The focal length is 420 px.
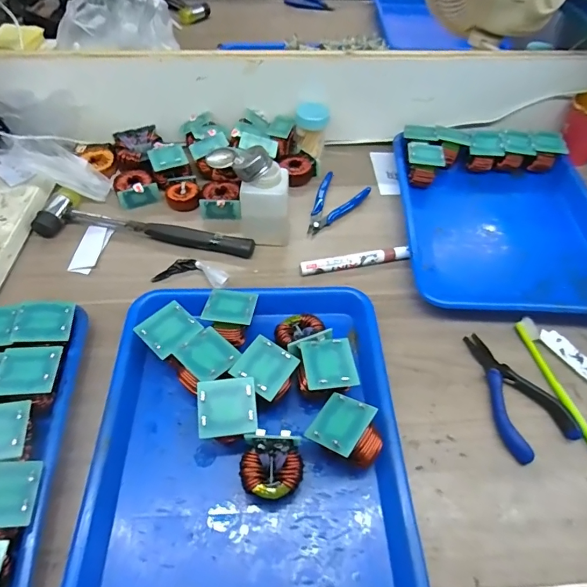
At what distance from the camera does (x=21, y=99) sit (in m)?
0.59

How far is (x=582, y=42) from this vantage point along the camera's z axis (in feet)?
2.31

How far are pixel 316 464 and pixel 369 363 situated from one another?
10.6 cm

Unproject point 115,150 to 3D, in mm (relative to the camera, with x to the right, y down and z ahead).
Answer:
(-249, -201, 593)

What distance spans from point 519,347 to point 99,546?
422mm

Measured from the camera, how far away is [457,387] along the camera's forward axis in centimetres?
41.3

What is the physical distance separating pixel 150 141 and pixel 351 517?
20.97 inches

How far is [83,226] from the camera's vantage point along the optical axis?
53.8 centimetres

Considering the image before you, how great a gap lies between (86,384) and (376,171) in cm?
48.4

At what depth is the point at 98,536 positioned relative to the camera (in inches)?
12.27

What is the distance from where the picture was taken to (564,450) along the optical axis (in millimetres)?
382

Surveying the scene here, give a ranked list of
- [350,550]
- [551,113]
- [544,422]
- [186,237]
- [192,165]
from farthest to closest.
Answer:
[551,113], [192,165], [186,237], [544,422], [350,550]

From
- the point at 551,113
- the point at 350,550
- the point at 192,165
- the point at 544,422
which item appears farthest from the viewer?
the point at 551,113

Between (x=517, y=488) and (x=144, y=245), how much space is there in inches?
18.42

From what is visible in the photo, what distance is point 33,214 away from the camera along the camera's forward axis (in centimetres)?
52.1

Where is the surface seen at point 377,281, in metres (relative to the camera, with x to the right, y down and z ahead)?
(0.100, -0.014, 0.503)

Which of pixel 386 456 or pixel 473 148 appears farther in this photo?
pixel 473 148

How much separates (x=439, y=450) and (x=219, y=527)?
0.650ft

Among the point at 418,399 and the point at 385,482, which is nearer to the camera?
the point at 385,482

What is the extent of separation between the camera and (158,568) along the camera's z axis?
31.2 centimetres

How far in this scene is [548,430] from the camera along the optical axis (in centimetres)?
39.0

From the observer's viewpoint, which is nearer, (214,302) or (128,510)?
(128,510)

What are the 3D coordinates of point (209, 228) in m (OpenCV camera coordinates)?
(-0.112, -0.087, 0.560)
